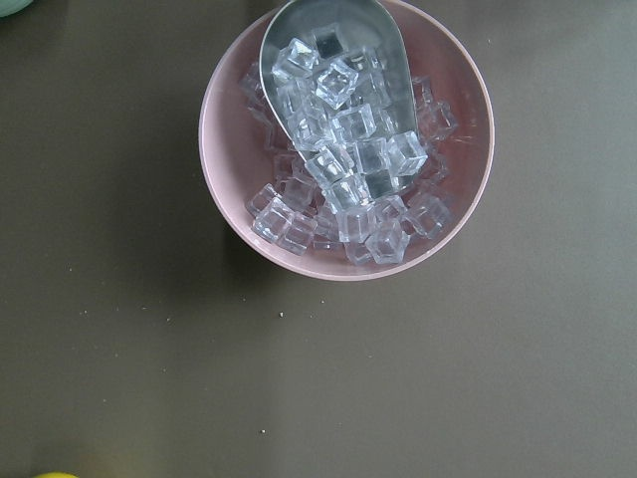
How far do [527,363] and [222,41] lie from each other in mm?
390

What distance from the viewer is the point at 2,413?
39.6 cm

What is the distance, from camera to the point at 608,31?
0.41 m

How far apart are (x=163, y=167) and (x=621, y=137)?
405 millimetres

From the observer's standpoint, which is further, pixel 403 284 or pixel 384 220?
pixel 403 284

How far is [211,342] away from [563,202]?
0.33 m

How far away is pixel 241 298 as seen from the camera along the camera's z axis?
40.0cm

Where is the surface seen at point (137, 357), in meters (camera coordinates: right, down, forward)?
(-0.157, 0.103, 0.398)

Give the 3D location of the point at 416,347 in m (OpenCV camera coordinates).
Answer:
(0.083, 0.094, 0.394)

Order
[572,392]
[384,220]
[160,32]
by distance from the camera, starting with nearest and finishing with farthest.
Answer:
[384,220] < [572,392] < [160,32]

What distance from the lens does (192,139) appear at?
0.41 metres

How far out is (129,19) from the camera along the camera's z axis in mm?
419

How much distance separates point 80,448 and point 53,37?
0.37 meters

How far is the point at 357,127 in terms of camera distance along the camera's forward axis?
313 mm

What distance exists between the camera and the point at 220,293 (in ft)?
1.31

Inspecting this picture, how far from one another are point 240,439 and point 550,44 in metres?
0.44

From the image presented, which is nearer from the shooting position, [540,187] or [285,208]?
[285,208]

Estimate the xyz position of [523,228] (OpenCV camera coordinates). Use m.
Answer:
(0.176, -0.008, 0.400)

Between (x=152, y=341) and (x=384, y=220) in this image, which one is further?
(x=152, y=341)

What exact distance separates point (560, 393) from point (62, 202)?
0.46 metres

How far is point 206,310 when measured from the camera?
1.311 ft

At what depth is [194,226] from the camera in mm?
405

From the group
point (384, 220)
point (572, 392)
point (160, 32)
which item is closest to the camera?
point (384, 220)
